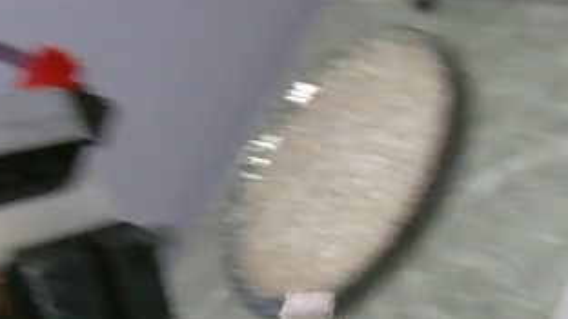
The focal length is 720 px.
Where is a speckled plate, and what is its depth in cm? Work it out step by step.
Location: (334, 190)
Opposite edges: (248, 303), (437, 42)
Apparent size = sqrt((437 - 248)**2 + (303 - 42)**2) = 322 px
Real size ~ 26.6 cm
Distance = focal length * real size / apparent size = 720 * 26.6 / 322 = 59.5 cm
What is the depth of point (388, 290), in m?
0.517
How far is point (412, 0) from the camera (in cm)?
63.3
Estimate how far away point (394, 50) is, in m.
0.619
